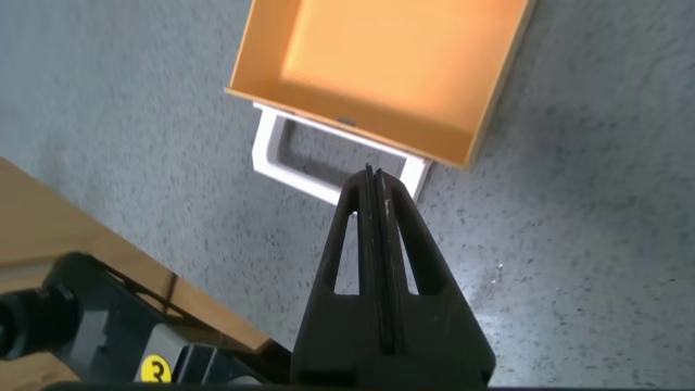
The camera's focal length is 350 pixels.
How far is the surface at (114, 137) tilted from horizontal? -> Approx. 0 deg.
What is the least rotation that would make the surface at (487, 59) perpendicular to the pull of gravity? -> Approx. 1 deg.
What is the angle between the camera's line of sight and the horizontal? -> Approx. 67 deg.
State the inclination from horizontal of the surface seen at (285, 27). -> Approx. 85 deg.
